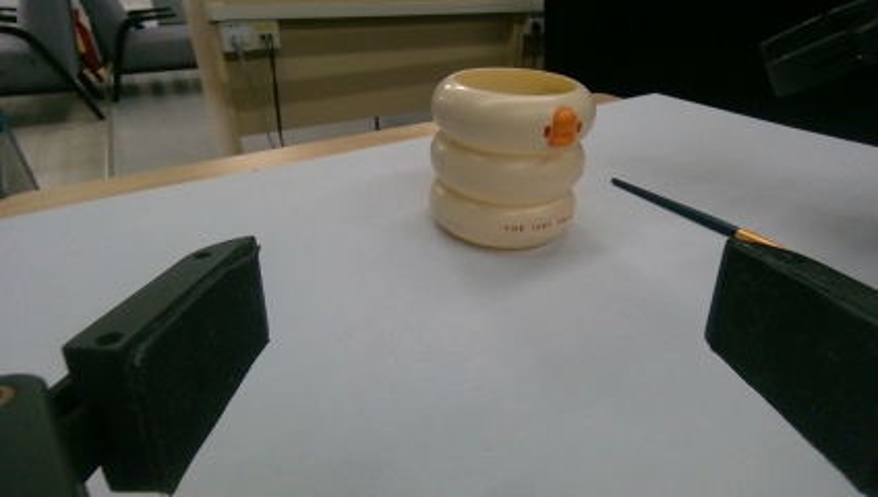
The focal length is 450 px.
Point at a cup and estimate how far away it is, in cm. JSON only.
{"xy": [512, 156], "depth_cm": 26.6}
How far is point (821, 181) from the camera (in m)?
0.412
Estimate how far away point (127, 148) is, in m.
2.354
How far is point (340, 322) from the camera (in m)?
0.240
